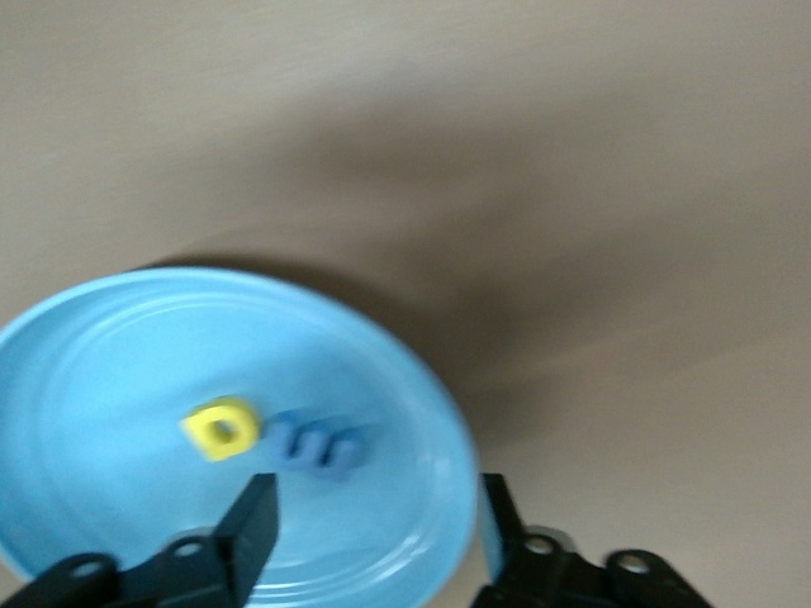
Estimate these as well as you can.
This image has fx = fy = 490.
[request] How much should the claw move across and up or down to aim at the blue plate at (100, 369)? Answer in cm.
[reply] 10.8 cm to the left / 3.7 cm up.
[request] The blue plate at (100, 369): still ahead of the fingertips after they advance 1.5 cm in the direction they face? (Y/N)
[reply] Y.
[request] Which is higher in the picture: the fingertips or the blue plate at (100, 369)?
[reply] The blue plate at (100, 369).
